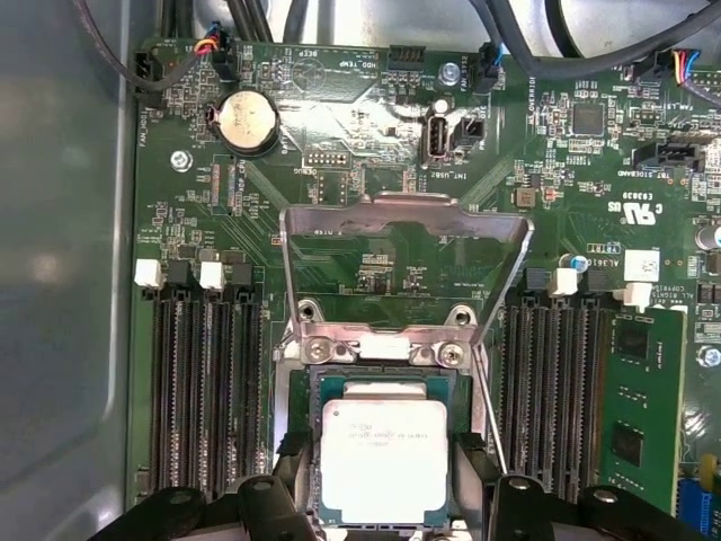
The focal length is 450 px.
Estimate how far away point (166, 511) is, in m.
0.096
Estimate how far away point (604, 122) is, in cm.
16.3
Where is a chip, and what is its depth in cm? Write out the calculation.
Location: (587, 113)
Endpoints: (572, 119), (603, 119)
Apparent span = 603 - 572 = 31 px
Actual span ≈ 1.1 cm
Distance from the camera = focal length · actual span / apparent span = 450 · 1.1 / 31 = 16.0 cm
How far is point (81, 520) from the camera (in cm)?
13.8
